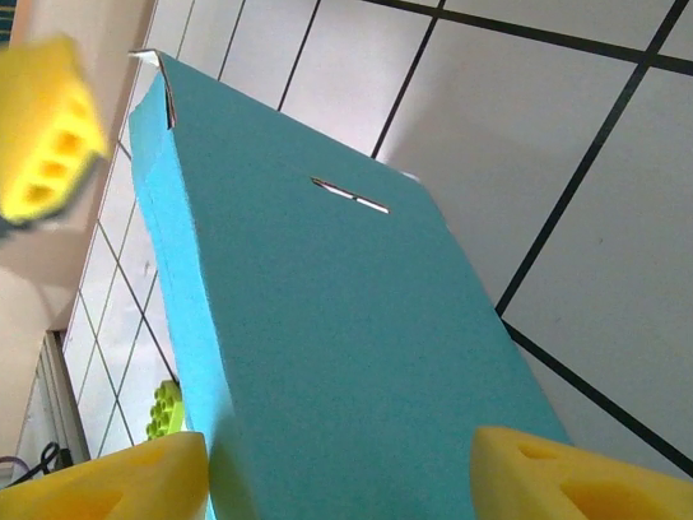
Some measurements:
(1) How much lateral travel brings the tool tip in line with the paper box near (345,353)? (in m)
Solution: right: 0.002 metres
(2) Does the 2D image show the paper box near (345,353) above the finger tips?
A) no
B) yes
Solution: B
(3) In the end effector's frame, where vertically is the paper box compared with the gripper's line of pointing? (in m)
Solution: up: 0.005 metres
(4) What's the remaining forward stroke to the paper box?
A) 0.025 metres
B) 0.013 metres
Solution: A
